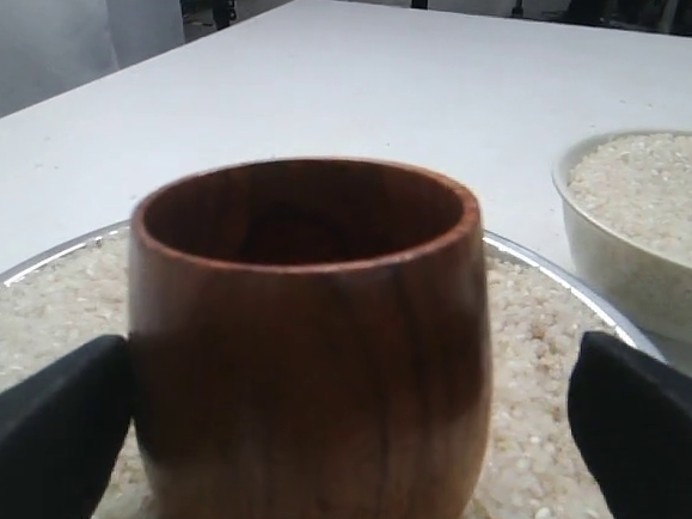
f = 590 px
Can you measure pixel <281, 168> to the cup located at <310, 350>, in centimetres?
6 centimetres
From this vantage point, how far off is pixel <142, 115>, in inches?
17 inches
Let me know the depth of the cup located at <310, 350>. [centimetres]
9 centimetres
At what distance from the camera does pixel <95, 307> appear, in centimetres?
19 centimetres
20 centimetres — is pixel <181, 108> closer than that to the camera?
no
